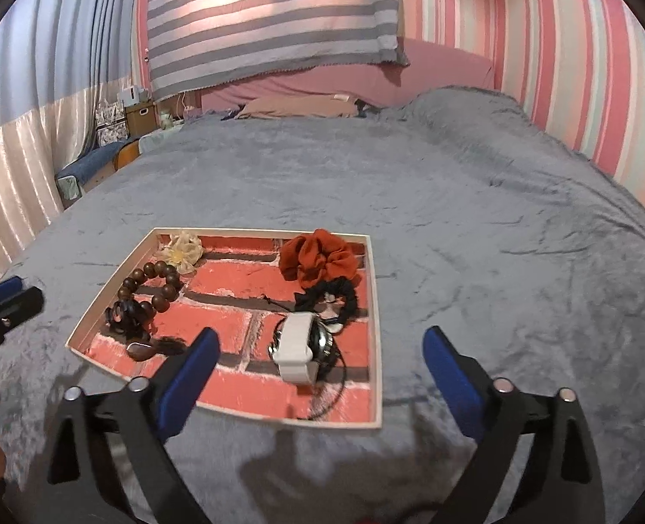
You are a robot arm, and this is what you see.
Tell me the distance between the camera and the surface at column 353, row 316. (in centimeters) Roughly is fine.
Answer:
28 cm.
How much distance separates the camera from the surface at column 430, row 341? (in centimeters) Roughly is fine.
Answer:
10 cm.
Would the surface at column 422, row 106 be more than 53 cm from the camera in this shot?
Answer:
Yep.
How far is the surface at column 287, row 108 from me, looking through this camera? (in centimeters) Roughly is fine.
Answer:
130 cm.
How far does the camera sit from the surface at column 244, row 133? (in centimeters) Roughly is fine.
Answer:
95 cm.
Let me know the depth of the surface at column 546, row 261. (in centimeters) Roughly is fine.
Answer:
31 cm.
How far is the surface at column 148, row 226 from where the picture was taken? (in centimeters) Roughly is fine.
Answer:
43 cm.
